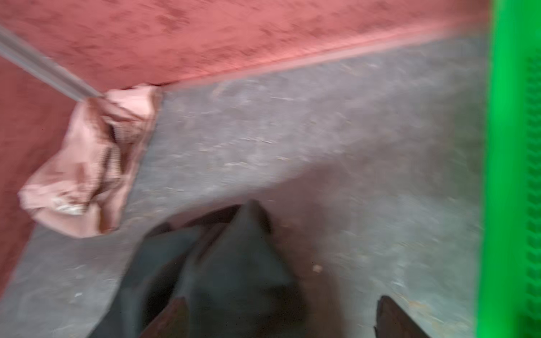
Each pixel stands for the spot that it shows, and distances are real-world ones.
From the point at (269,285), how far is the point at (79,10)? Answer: around 21.4 in
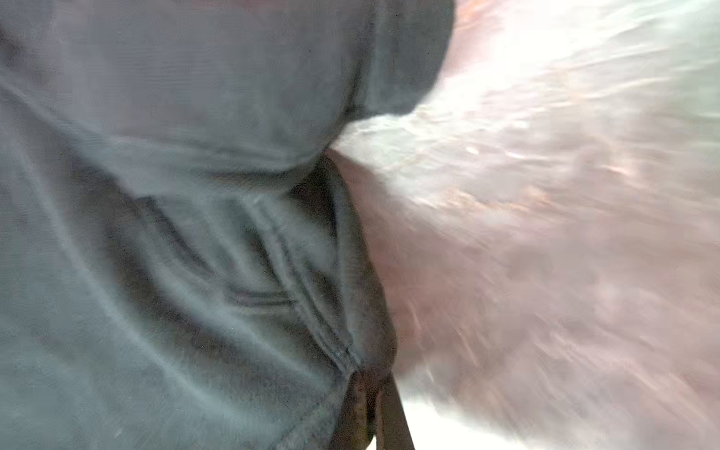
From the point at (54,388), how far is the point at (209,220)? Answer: around 3.8 in
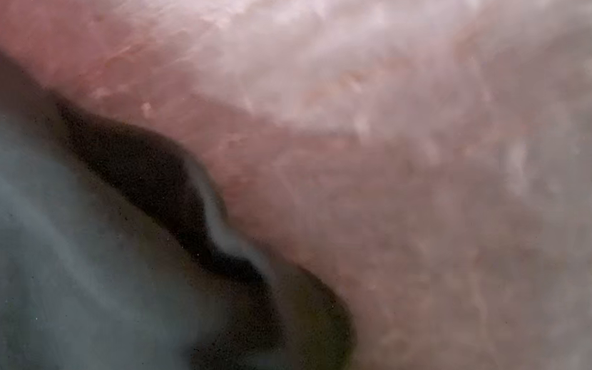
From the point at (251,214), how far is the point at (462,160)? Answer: around 1.9 in
